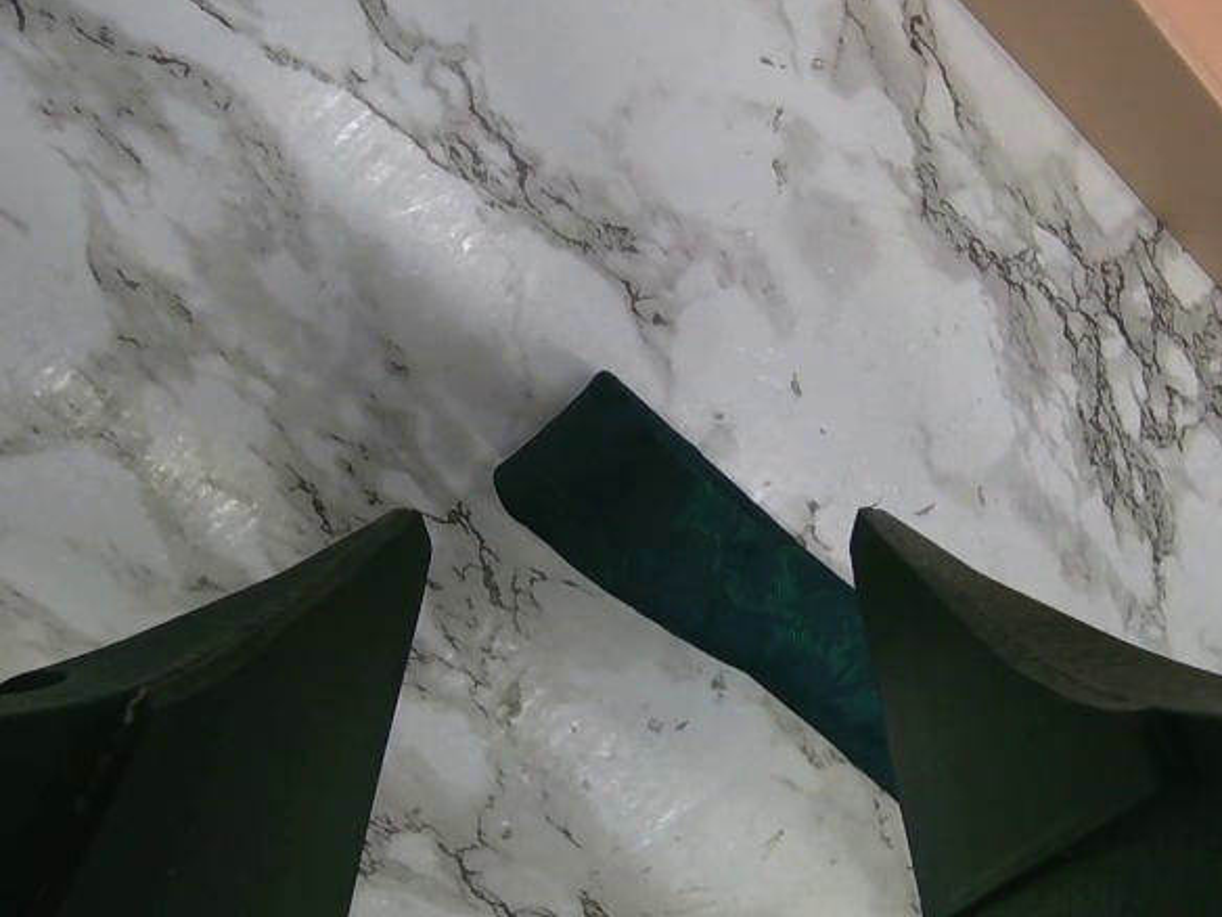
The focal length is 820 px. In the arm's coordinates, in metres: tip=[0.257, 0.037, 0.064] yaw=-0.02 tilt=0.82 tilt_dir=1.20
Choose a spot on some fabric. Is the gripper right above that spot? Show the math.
Fabric: at (612, 486)
Where the gripper would land: (576, 480)
Offset right in the image ~ 0.009 m
Offset up in the image ~ -0.002 m
Image right, in the arm's axes = (cos(yaw), sin(yaw)) = (cos(-0.02), sin(-0.02)) = (1.000, -0.020)
Image up, in the arm's axes = (-sin(yaw), cos(yaw)) = (0.020, 1.000)
Move = offset right * image right + offset up * image up = 0.009 * (1.000, -0.020) + (-0.002) * (0.020, 1.000) = (0.009, -0.002) m
Target = tip + move = (0.257, 0.037) + (0.009, -0.002) = (0.266, 0.035) m
Distance to move = sqrt(0.009**2 + (-0.002)**2) = 0.009 m
Lined up (within 0.02 m)? 0.009 < 0.02, so yes
